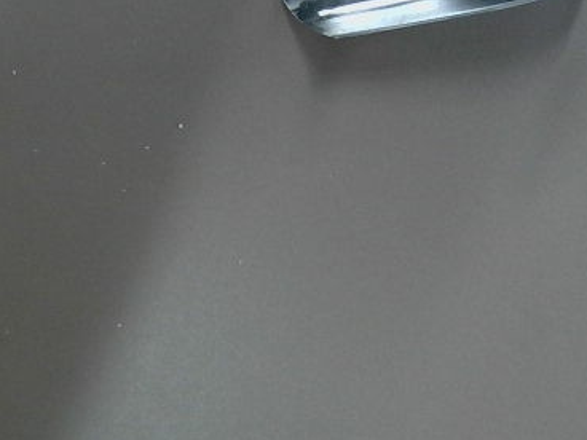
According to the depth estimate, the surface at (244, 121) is 0.300 m from the camera.
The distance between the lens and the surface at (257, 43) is 0.296 m.
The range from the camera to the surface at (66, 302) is 0.310 m.
